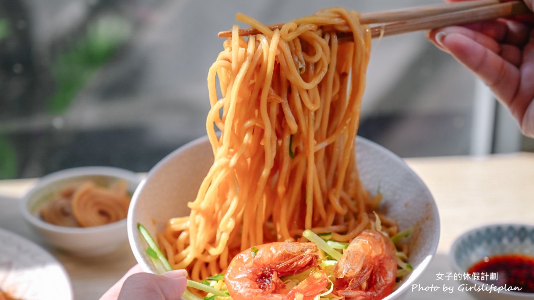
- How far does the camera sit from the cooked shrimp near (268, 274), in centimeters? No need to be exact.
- About 40 cm.
